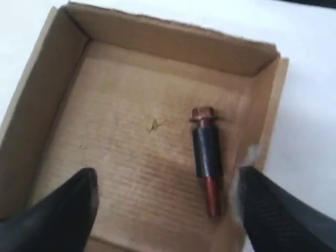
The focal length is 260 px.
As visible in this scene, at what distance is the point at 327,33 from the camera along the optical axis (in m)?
0.196

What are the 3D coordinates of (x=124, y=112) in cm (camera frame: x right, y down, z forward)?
(-3.2, -0.1, 19.0)

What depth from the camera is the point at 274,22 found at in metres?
0.202

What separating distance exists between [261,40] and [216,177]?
110 mm

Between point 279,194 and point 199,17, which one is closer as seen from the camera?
point 279,194

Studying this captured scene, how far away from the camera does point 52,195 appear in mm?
90

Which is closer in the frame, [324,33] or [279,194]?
[279,194]

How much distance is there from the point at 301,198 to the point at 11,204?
0.624 feet

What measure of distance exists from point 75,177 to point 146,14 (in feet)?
0.504

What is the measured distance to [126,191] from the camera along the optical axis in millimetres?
175

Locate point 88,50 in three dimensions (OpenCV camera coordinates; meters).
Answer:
(-0.063, -0.050, 0.204)

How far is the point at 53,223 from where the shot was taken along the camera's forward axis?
0.076 m

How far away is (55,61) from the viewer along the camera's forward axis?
18.0 cm

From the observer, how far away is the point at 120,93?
0.193m

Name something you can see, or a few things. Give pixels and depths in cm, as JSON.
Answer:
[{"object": "boxed assembly", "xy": [205, 153], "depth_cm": 16.8}]

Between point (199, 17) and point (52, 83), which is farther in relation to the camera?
point (199, 17)

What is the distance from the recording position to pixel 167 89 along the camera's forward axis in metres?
0.191

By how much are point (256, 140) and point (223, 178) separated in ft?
0.125
